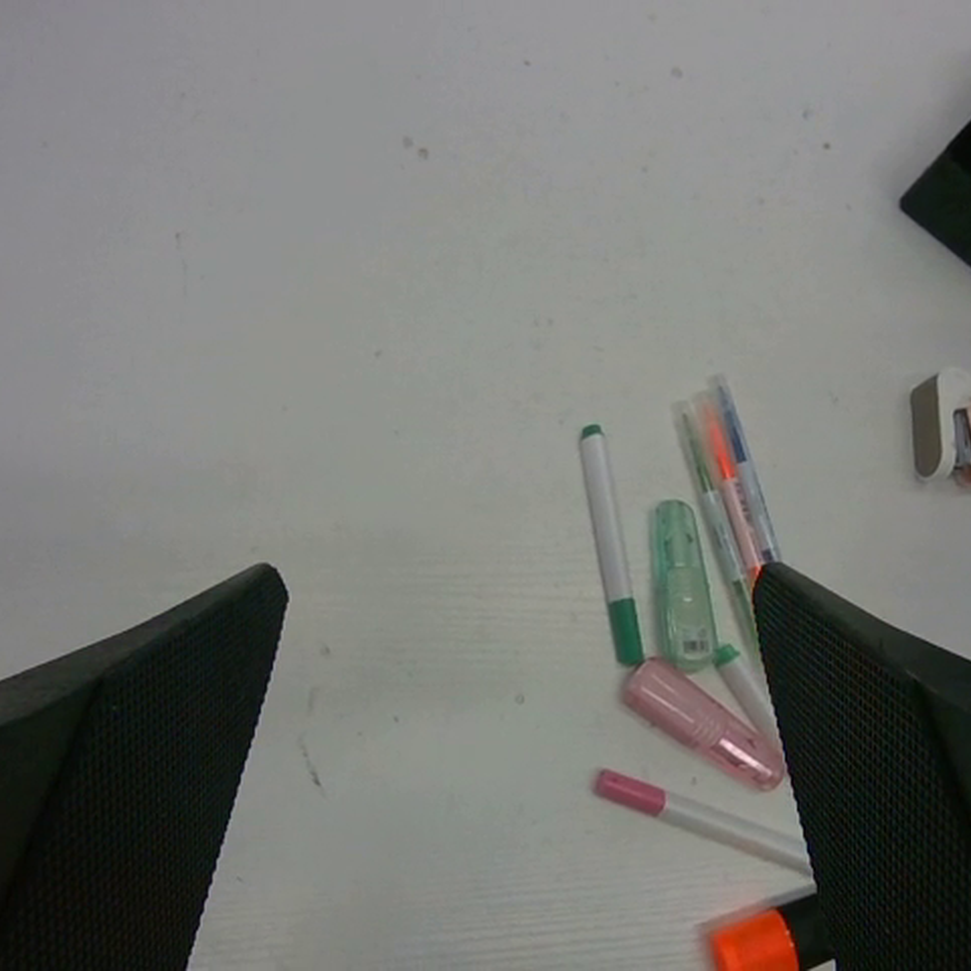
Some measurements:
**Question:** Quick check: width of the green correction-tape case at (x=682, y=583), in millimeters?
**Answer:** 26 mm

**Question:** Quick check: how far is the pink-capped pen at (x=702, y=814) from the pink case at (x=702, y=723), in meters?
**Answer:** 0.041 m

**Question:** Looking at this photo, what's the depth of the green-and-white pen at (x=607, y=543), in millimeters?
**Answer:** 395 mm

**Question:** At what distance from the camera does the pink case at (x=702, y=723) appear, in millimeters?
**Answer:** 368 mm

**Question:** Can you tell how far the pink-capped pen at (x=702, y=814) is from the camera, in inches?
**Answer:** 14.2 in

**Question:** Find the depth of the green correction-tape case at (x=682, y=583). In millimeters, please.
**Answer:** 387 mm

